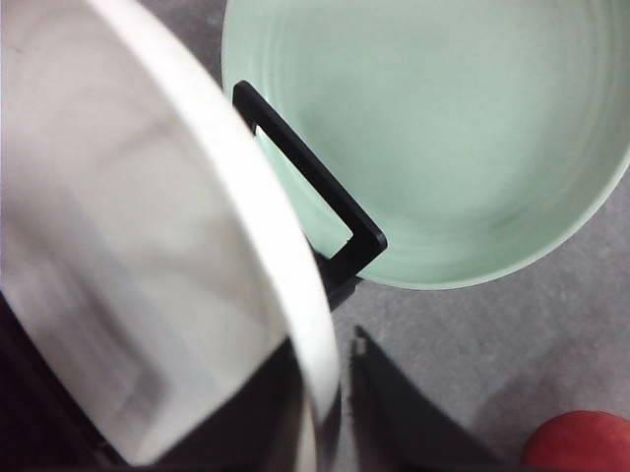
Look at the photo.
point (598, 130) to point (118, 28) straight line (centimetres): 17
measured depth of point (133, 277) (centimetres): 16
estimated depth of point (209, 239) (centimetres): 14
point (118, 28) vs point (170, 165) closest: point (118, 28)
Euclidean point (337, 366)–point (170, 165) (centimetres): 8
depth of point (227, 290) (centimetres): 14
